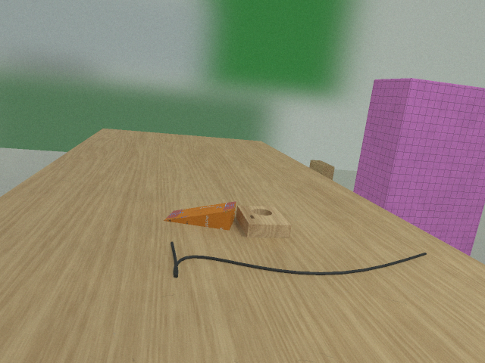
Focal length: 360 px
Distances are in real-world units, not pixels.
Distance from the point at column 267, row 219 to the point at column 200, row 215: 0.083 meters
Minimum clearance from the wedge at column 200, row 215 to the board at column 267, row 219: 0.004 meters
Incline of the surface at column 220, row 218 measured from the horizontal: 90°
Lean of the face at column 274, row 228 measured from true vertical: 1°
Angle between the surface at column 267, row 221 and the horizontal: 2°
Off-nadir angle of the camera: 77°
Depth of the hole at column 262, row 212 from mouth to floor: 0.008 meters
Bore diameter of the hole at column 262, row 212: 0.027 meters
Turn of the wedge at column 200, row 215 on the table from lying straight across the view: 7°
